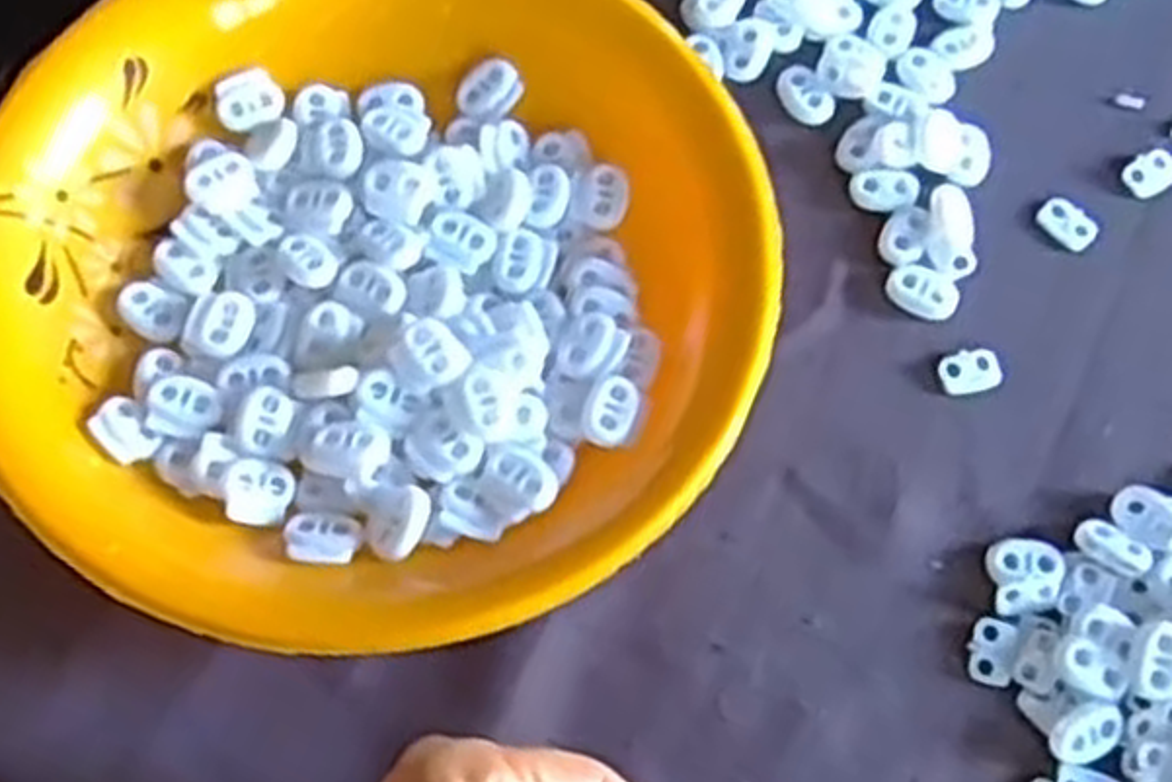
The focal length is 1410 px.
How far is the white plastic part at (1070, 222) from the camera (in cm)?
46.6
